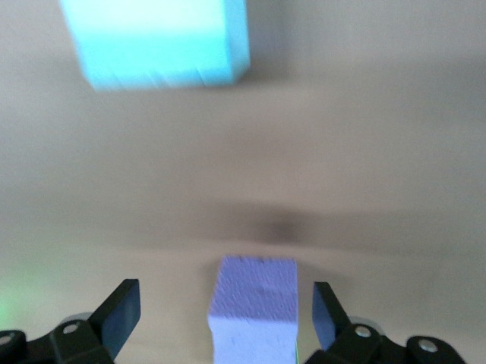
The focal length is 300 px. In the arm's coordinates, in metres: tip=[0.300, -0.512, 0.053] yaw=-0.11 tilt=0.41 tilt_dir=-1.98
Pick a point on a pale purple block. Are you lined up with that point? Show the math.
Pale purple block: at (254, 307)
Where the gripper would land: (241, 231)
Error right in the picture: about 0.014 m
Error up in the picture: about -0.019 m
Picture right, in the arm's axes = (cos(yaw), sin(yaw)) = (cos(-0.11), sin(-0.11)) = (0.994, -0.110)
Picture up, in the arm's axes = (-sin(yaw), cos(yaw)) = (0.110, 0.994)
Move = error right * picture right + error up * picture up = 0.014 * (0.994, -0.110) + (-0.019) * (0.110, 0.994) = (0.012, -0.020) m
Target = tip + move = (0.300, -0.512) + (0.012, -0.020) = (0.312, -0.532) m
Distance to move = sqrt(0.012^2 + (-0.020)^2) = 0.023 m
Lined up (within 0.02 m)? 0.023 >= 0.02, so no
